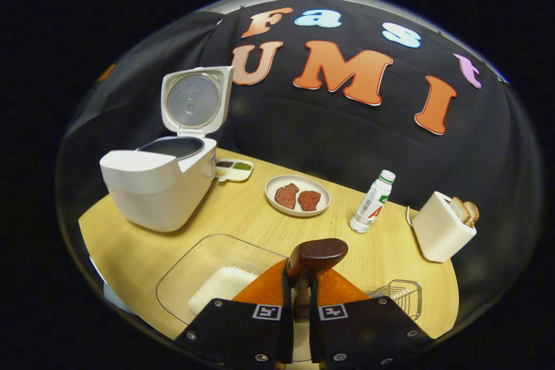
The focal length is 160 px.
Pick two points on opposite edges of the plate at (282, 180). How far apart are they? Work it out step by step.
Real size ≈ 19.9 cm
Opposite edges: (265, 188), (329, 203)
Size in the image = √((329 − 265)² + (203 − 188)²) = 66 px
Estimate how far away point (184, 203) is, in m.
0.269
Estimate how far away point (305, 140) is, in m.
0.680
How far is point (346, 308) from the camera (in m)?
0.060
